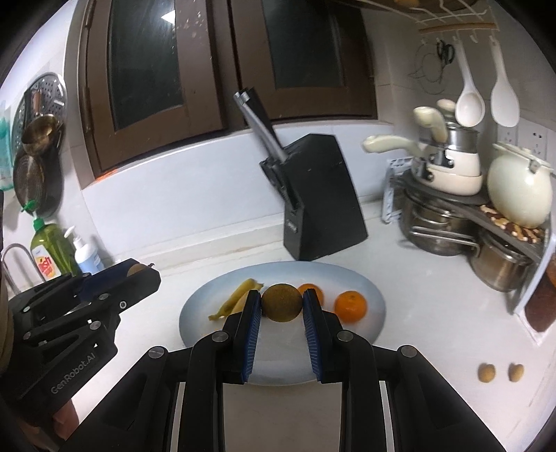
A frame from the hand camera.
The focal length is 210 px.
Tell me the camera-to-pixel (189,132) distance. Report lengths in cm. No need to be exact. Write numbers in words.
Thirty-seven centimetres
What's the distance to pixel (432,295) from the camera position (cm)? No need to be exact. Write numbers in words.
Twenty-nine centimetres
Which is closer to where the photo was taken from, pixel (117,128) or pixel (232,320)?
Pixel (232,320)
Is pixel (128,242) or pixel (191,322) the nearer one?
Pixel (191,322)
